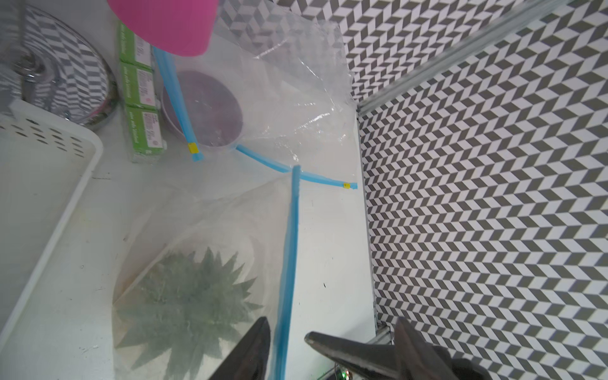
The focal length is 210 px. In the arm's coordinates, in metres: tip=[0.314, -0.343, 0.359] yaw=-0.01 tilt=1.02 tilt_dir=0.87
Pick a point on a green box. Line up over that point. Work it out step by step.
Green box: at (138, 79)
Going straight down, the gripper lands at: (276, 308)
Gap right in the picture ~ -0.072 m
Gap up in the picture ~ 0.230 m
Picture right, in the arm's axes = (cos(yaw), sin(yaw)) = (cos(-0.01), sin(-0.01)) = (1.000, -0.010)
Picture up, in the arm's axes = (-sin(yaw), cos(yaw)) = (0.010, 1.000)
Move = gap right * picture right + gap up * picture up = -0.072 * (1.000, -0.010) + 0.230 * (0.010, 1.000) = (-0.070, 0.231) m
Goal = tip + move = (0.314, -0.343) + (-0.070, 0.231) = (0.244, -0.112) m
Distance to move = sqrt((-0.070)**2 + 0.231**2) = 0.241 m
Lined up before the move (within 0.02 m)? 0.241 >= 0.02, so no
